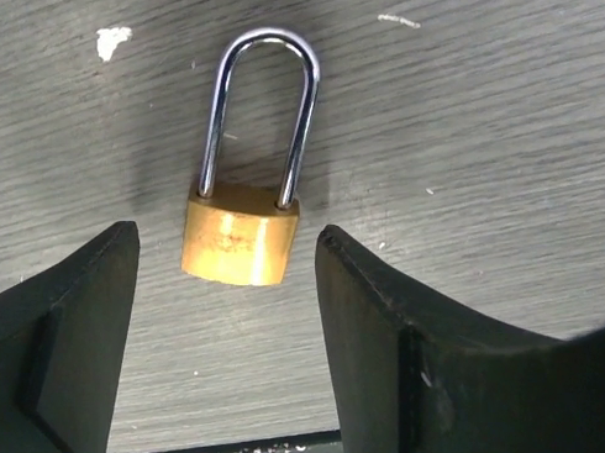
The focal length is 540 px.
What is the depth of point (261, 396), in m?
0.214
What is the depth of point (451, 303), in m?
0.090
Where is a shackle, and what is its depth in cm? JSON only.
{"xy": [264, 35], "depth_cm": 11.7}
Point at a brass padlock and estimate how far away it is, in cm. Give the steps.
Location: (242, 217)
Edge pixels: (205, 148), (300, 163)
Size in pixels = √((300 - 205)² + (163 - 148)²) = 96 px
True size ≈ 2.5 cm
Distance = focal length × true size / size in pixels = 540 × 2.5 / 96 = 14.1 cm
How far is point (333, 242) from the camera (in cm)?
12.7
